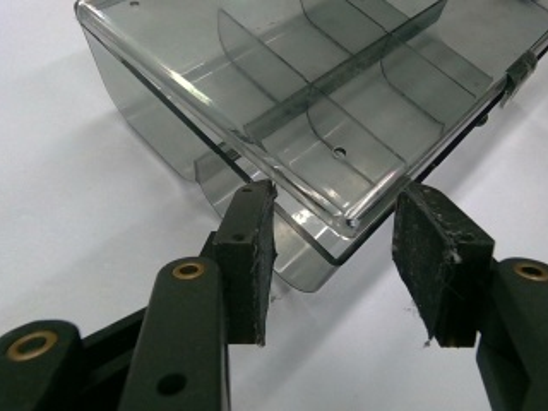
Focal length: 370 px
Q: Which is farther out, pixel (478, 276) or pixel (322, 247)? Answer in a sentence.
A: It's pixel (322, 247).
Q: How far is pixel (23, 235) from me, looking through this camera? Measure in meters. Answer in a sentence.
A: The depth is 0.139 m.
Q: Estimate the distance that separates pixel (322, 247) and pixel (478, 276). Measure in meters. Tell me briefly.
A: Straight line: 0.035 m.
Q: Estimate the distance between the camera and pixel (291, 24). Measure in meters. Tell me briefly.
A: About 0.200 m from the camera.
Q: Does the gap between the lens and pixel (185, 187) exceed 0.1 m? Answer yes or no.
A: Yes.
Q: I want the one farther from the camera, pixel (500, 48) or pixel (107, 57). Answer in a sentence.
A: Pixel (500, 48) is the farther one.
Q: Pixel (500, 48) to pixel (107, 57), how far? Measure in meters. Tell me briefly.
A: About 0.192 m, straight-line.
